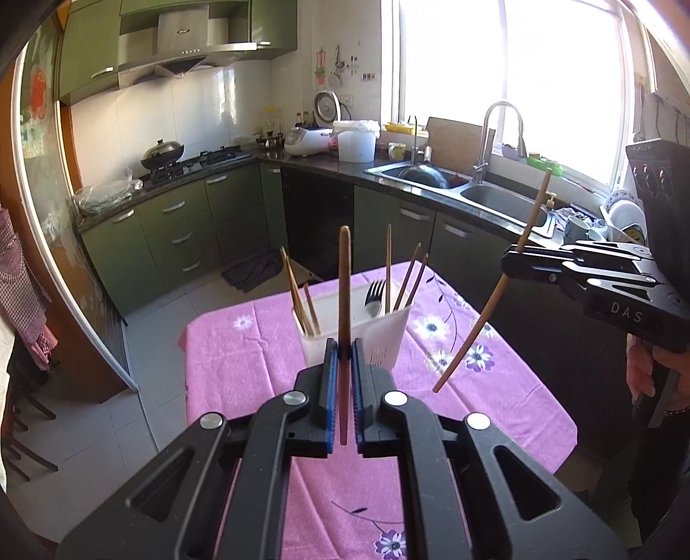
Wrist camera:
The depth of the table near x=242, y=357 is 439 millimetres.
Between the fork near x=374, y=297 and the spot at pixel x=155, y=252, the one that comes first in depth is the fork near x=374, y=297.
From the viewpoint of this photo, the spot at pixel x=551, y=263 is 130 millimetres away.
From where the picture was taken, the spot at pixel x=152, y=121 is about 1297 millimetres away.
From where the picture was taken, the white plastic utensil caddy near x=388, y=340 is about 343 millimetres away.
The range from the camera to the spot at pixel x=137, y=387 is 1024 millimetres.
